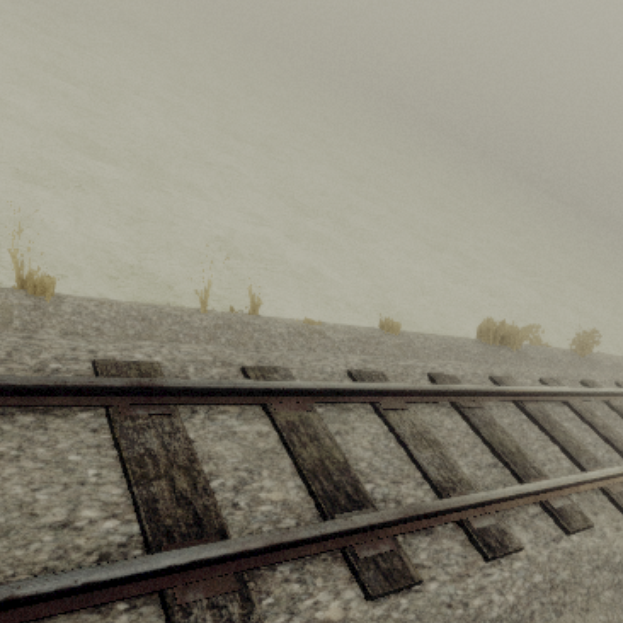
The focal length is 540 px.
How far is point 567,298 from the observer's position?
71.8 ft

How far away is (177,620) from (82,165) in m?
10.1

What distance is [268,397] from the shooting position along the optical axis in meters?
5.16

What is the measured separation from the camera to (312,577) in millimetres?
3783

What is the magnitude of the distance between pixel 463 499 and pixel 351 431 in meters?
1.23

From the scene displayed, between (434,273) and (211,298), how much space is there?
9063mm

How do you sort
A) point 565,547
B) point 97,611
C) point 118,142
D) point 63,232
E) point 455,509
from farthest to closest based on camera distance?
point 118,142 > point 63,232 > point 565,547 > point 455,509 > point 97,611

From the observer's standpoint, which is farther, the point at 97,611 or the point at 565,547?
the point at 565,547

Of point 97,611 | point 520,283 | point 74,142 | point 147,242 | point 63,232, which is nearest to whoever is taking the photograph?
point 97,611

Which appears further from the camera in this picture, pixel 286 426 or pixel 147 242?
pixel 147 242

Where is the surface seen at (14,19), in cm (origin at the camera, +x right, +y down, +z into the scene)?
(-955, -944, 1816)

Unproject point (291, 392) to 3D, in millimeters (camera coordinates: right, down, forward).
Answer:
(-178, 781, 5296)

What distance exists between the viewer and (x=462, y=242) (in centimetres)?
2196

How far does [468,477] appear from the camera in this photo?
5.62 m

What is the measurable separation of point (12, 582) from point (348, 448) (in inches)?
119

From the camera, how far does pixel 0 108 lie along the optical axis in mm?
11707

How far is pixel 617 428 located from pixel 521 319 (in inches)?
317

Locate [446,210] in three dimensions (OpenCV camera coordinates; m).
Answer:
(6.77, -5.04, 26.73)

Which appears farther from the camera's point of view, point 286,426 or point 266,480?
point 286,426

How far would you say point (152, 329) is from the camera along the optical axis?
5708 millimetres

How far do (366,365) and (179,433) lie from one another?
9.79ft

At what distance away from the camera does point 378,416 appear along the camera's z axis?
19.2 ft
